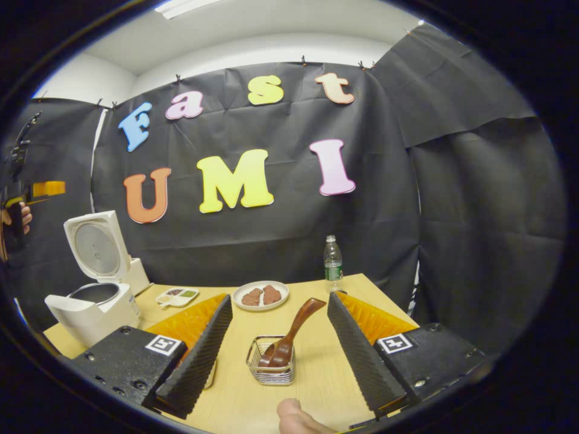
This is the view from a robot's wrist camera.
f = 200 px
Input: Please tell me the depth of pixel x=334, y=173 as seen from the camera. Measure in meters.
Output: It's roughly 0.87 meters from the lens.
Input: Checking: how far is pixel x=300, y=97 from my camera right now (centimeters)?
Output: It's roughly 87 centimeters from the lens.
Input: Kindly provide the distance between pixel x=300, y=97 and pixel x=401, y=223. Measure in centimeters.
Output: Around 93 centimeters, point to point.
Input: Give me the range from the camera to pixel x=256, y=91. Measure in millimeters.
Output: Roughly 857 millimeters.
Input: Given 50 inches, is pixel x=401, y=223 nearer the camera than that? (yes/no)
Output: Yes.
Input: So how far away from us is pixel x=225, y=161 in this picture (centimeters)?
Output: The depth is 87 centimeters.
